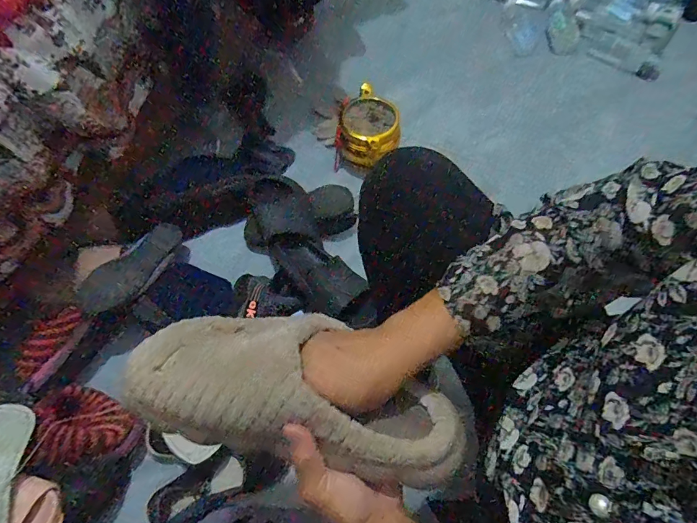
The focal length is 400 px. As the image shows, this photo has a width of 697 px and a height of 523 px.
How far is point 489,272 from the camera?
323 millimetres

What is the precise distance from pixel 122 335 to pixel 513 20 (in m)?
1.306

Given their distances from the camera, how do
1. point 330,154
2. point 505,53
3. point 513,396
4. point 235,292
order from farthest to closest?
point 505,53
point 330,154
point 235,292
point 513,396

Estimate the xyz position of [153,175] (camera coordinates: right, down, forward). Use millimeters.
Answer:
(-373, -165, 773)

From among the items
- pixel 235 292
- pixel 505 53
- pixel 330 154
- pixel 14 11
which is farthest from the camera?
pixel 505 53

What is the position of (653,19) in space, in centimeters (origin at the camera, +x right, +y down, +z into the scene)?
(88.2, -69.9, 116.9)

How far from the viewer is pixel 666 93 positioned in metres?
1.065

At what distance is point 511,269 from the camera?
318mm

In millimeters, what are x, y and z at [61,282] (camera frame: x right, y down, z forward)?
(-470, 34, 662)

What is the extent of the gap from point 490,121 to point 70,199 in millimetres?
953

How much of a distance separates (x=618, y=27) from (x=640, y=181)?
1.203 meters

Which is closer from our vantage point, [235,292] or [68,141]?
[68,141]

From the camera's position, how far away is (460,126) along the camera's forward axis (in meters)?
1.085

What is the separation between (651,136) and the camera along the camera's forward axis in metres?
1.013

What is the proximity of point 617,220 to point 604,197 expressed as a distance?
22 mm

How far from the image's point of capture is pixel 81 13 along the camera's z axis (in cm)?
56.8

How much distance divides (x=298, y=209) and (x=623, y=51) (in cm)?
105.4

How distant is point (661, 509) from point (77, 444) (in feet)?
2.472

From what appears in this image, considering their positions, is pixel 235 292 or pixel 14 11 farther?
pixel 235 292

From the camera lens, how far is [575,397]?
0.293 meters

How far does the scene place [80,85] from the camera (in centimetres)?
58.7

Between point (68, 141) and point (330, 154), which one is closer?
point (68, 141)

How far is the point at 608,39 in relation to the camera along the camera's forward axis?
115.5cm
